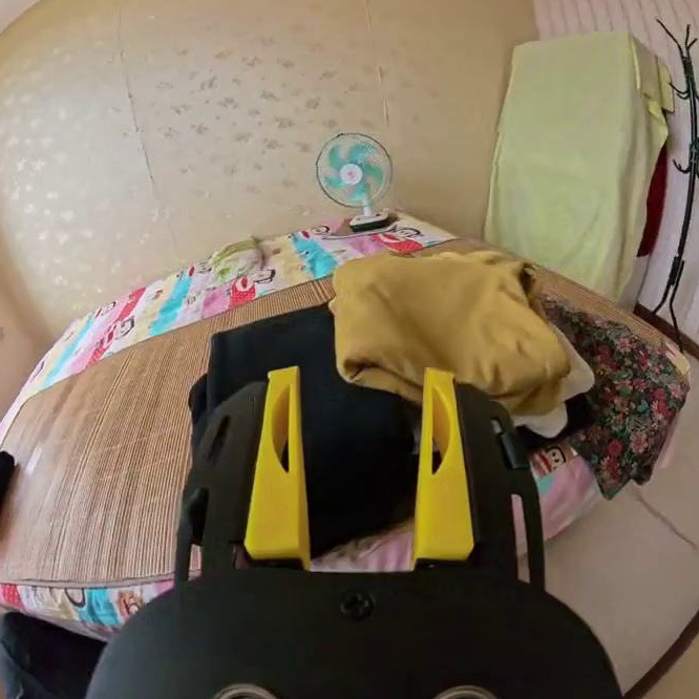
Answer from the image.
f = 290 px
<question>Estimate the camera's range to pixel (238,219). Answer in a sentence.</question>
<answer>It's 1.44 metres away.</answer>
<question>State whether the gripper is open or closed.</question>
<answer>It is open.</answer>
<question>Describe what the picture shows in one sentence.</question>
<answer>A black gripper with yellow fingers is held in front of a bed with a woven mat, folded dark and mustard-yellow clothes, a floral cloth and a small fan near the wall.</answer>
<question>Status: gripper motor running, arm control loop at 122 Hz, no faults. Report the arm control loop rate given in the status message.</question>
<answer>122 Hz</answer>
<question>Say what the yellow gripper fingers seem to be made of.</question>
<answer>Plastic</answer>
